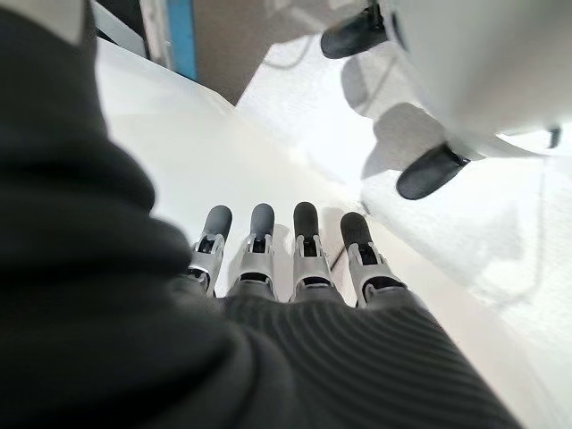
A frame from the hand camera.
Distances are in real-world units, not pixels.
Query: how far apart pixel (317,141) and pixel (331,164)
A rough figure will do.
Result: 56 millimetres
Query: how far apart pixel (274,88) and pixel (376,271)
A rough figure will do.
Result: 586 millimetres
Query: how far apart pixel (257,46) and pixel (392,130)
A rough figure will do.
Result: 346 millimetres
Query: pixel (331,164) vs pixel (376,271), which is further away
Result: pixel (331,164)
